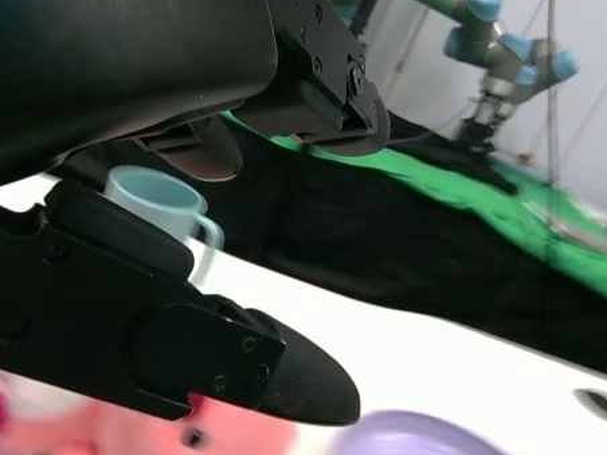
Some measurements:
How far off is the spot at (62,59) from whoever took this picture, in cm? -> About 5.9 cm.
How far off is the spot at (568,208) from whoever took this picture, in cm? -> About 134.8 cm.
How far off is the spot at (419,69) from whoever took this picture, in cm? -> About 197.2 cm.
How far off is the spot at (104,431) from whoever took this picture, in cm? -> About 25.8 cm.
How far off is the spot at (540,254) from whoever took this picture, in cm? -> About 93.2 cm.
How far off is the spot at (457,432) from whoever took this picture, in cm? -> About 43.0 cm.
